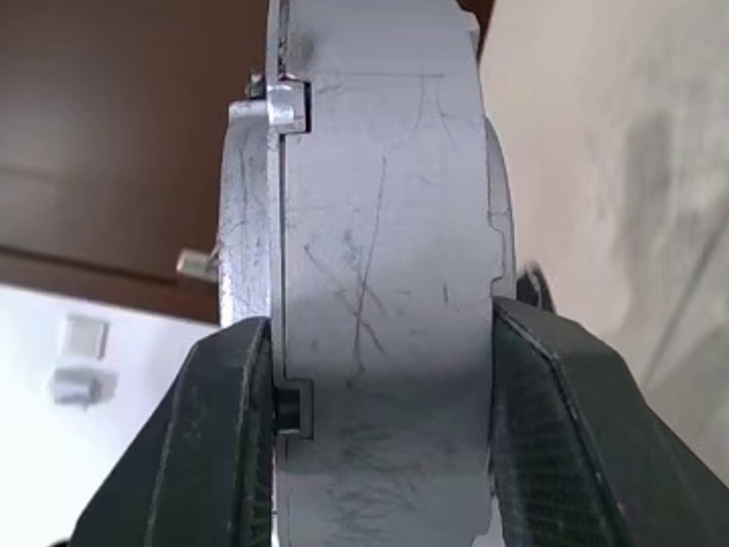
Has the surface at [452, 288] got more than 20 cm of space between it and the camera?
Nope
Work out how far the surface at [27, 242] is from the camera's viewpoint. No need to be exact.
133 cm
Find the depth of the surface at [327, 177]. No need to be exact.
10 cm
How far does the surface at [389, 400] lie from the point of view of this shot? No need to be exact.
9 cm
